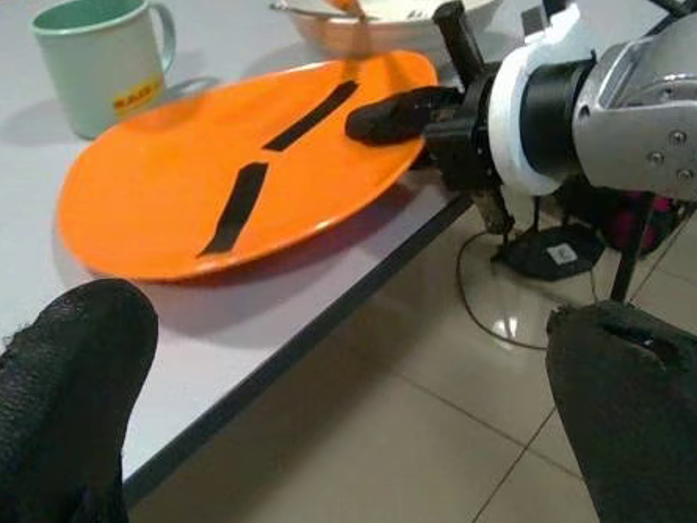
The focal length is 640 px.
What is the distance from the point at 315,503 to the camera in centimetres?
89.4

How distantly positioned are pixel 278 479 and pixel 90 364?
904mm

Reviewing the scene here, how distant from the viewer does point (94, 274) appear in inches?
12.27

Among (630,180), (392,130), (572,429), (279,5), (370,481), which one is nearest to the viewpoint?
(572,429)

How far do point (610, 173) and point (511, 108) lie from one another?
1.84 inches

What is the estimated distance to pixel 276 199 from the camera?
335 mm

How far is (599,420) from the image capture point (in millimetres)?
87

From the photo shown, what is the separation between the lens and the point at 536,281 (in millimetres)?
1197

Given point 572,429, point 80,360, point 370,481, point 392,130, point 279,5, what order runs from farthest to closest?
point 370,481, point 279,5, point 392,130, point 572,429, point 80,360

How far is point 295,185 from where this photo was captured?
1.122 feet

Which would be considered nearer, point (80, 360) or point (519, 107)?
point (80, 360)

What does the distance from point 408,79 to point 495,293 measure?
841 millimetres

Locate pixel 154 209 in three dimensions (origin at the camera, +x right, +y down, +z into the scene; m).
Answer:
(-0.108, -0.029, 0.344)

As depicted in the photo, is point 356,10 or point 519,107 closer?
point 519,107

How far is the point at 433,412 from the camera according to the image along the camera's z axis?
39.23 inches

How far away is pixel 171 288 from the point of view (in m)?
0.298

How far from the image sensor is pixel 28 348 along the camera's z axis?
0.223 feet

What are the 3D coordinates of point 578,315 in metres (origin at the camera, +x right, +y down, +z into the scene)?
(0.033, 0.008, 0.094)

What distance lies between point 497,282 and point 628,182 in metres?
0.957

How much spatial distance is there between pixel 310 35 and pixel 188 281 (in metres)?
0.214

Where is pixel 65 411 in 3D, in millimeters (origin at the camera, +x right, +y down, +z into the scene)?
(-30, 16, 64)

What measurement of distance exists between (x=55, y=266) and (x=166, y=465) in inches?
5.51

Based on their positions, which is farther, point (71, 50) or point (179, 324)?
point (71, 50)
